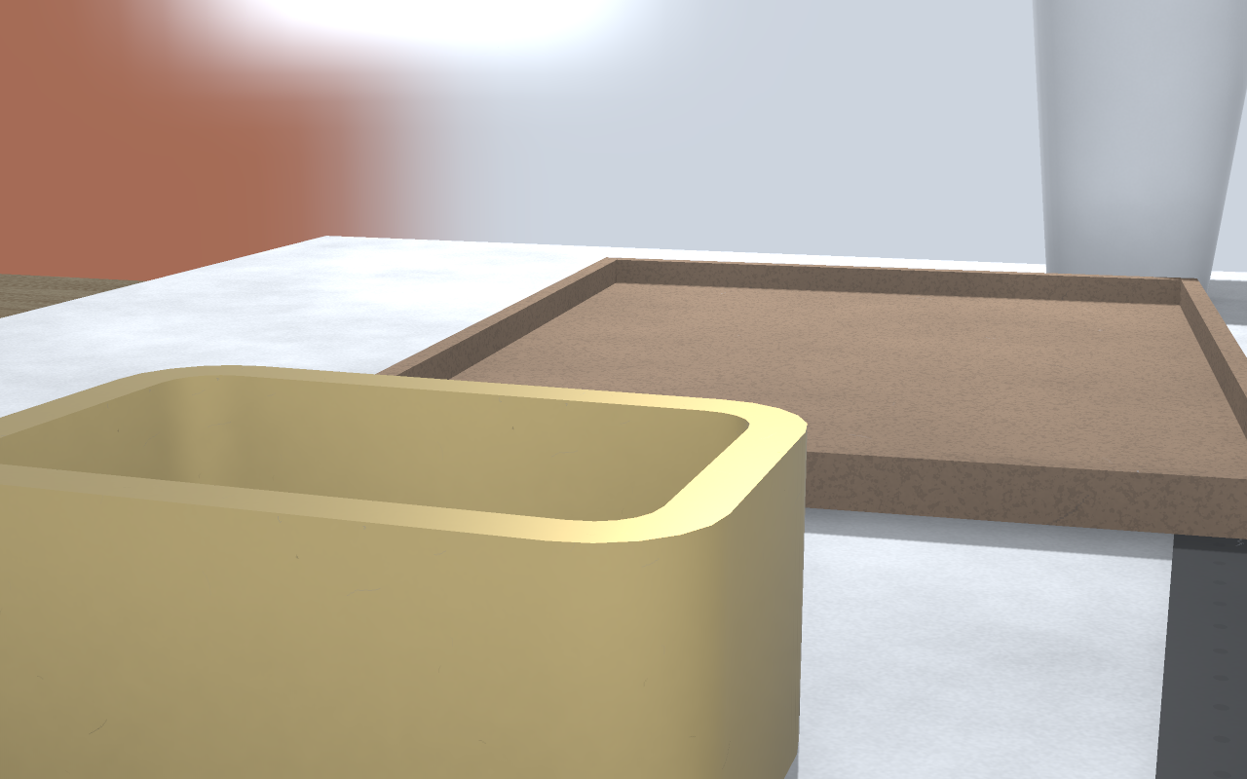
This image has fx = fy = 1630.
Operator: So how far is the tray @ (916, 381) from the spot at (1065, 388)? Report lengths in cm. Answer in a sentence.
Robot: It's about 3.6 cm.
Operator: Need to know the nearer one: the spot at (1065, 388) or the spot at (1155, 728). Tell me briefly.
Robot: Closer: the spot at (1155, 728)
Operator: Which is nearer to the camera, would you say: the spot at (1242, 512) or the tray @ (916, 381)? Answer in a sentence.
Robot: The spot at (1242, 512) is nearer the lens.
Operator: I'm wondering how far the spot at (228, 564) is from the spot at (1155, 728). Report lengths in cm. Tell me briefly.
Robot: Roughly 12.3 cm.
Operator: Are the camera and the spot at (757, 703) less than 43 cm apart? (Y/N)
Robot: Y.
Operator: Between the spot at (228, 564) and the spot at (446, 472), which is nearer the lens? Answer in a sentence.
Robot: It looks like the spot at (228, 564) is nearer.
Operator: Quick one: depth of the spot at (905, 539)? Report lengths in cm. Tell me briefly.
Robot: Somewhere near 29.5 cm.
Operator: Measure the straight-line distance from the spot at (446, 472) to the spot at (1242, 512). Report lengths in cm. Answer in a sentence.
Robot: It's about 14.9 cm.
